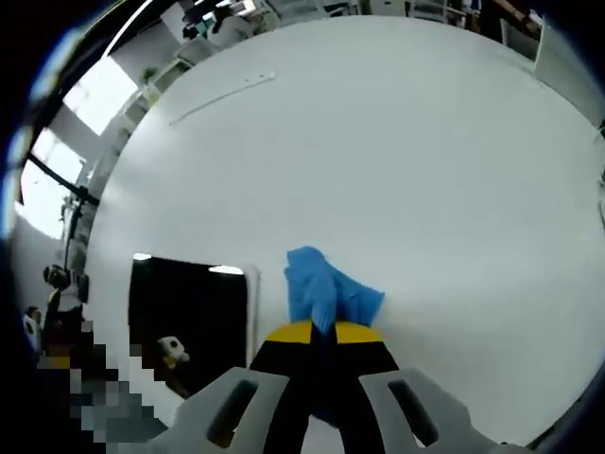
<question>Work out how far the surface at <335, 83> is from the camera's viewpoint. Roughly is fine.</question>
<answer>221 mm</answer>
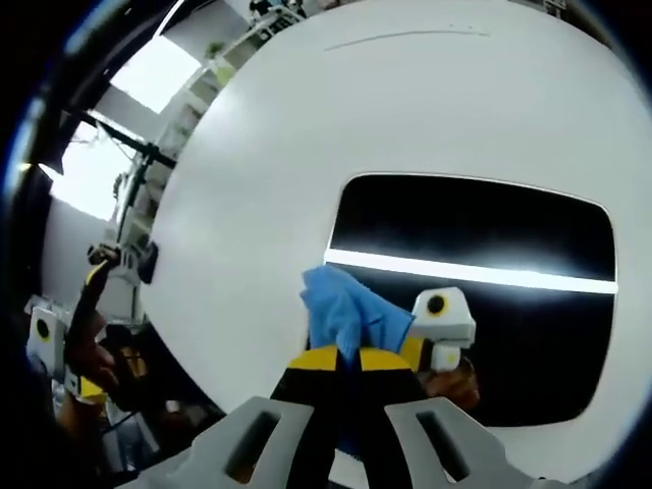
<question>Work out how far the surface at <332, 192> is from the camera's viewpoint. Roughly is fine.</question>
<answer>173 mm</answer>
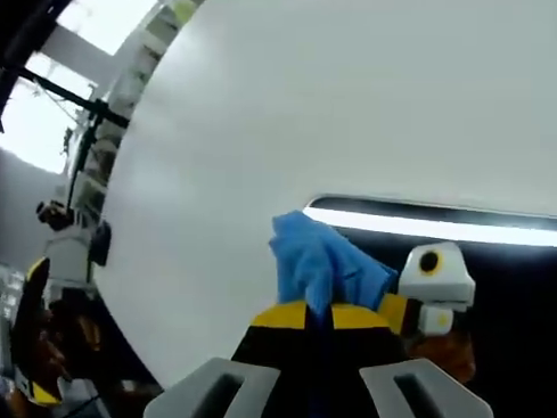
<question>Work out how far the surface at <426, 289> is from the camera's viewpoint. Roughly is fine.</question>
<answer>93 mm</answer>
